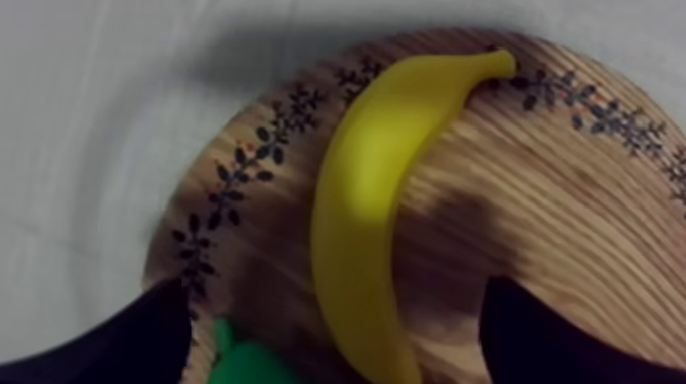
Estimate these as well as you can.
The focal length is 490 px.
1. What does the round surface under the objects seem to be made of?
Wood, or something with a wood-grain look.
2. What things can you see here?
A banana, a green object, a round patterned wooden-looking plate, and dark gripper fingers.
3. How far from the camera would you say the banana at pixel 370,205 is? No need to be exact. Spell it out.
one hundred seventy-two millimetres
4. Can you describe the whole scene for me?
A yellow banana lies on a round, brown plate or board with a wood-grain look and a border of dark leafy sprigs with small reddish dots. Part of a green object shows at the bottom edge, and a pale surface lies beneath it all. Two dark gripper fingers reach in from the lower left and lower right.
